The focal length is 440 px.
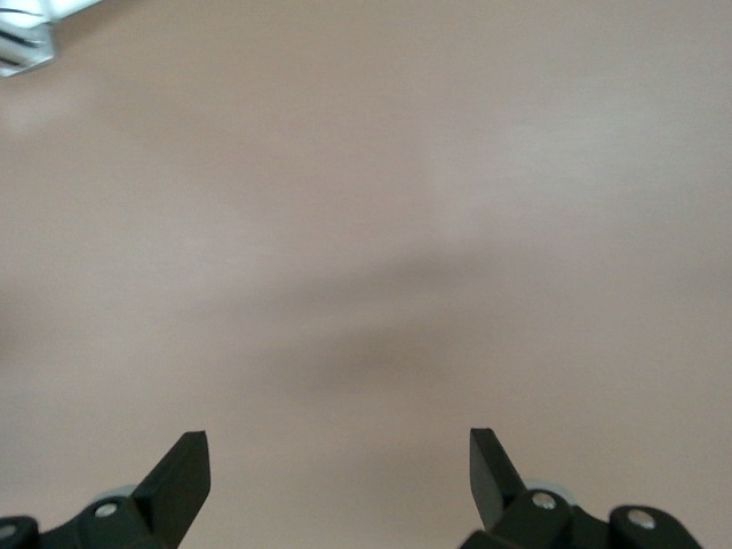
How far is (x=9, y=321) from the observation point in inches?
22.20

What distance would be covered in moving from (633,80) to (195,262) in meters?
0.465

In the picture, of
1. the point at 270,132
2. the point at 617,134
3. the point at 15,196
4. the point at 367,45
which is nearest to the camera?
the point at 617,134

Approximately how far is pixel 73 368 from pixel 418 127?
507 millimetres

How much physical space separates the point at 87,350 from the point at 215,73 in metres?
0.366

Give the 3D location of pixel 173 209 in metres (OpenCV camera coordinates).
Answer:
(-0.220, -0.075, 0.496)

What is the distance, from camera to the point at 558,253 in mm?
411

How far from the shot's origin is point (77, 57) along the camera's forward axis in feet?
1.617

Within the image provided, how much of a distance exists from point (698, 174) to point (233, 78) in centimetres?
44.7

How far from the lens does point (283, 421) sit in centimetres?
49.8

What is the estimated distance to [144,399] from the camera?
0.535 m

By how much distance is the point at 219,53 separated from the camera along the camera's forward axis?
1.510 feet

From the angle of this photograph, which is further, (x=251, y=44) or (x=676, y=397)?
(x=251, y=44)

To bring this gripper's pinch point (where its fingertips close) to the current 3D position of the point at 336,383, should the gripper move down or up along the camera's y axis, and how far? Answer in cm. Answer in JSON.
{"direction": "down", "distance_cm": 5.6}

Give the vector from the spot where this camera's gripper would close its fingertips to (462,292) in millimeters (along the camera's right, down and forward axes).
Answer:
(103, -44, 275)

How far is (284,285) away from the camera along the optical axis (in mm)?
477

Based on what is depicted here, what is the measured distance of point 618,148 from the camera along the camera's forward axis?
384mm

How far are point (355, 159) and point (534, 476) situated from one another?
0.365m

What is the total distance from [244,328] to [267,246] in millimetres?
97

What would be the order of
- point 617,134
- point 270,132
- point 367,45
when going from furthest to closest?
point 270,132, point 367,45, point 617,134

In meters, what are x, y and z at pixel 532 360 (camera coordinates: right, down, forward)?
(0.160, 0.083, 0.432)

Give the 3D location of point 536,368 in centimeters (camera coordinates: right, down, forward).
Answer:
(16.4, 9.1, 43.1)

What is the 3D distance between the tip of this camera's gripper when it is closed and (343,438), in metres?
0.343

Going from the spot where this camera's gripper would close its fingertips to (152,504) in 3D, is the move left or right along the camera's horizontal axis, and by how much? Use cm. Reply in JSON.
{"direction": "left", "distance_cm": 4.5}

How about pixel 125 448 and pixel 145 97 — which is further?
pixel 125 448

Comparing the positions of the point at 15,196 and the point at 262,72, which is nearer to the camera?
the point at 262,72

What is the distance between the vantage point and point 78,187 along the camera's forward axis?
515 mm
